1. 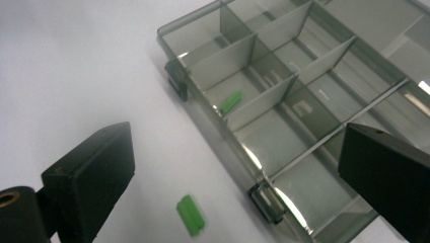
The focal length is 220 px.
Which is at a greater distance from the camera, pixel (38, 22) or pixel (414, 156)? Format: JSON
{"value": "pixel (38, 22)"}

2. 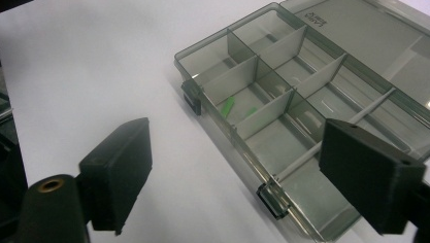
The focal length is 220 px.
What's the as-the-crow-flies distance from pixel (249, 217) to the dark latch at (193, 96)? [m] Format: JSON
{"value_m": 0.115}

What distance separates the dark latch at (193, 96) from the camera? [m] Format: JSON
{"value_m": 0.205}

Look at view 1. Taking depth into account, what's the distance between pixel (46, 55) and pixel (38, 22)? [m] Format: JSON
{"value_m": 0.049}

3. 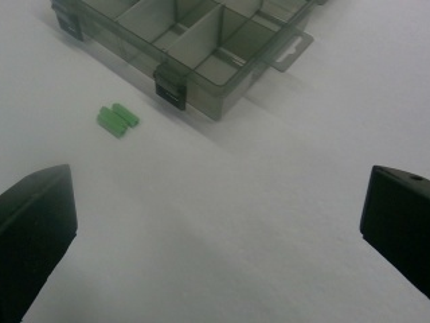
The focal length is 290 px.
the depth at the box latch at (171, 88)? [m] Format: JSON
{"value_m": 0.198}

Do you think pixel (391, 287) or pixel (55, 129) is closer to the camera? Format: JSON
{"value": "pixel (391, 287)"}

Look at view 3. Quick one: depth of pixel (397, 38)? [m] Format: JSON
{"value_m": 0.267}

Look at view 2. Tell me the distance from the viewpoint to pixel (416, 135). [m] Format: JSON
{"value_m": 0.201}

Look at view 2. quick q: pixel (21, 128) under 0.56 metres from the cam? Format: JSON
{"value": true}

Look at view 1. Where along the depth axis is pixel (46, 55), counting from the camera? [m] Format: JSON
{"value_m": 0.227}

